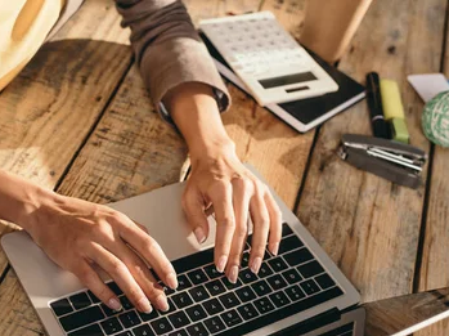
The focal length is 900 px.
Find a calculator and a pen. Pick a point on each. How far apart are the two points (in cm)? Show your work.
Calculator: at (266, 58), depth: about 118.5 cm
Pen: at (376, 107), depth: about 117.0 cm
Gap in the image plane: about 15.6 cm
Depth gap = 118.5 - 117.0 = 1.5 cm
Distance = sqrt(gap in the image plane^2 + depth gap^2) = sqrt(15.6^2 + 1.5^2) = 15.7 cm
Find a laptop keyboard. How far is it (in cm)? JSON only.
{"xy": [192, 312], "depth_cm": 94.3}
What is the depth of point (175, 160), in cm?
108.9
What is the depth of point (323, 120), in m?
1.150
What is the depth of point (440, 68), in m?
1.258
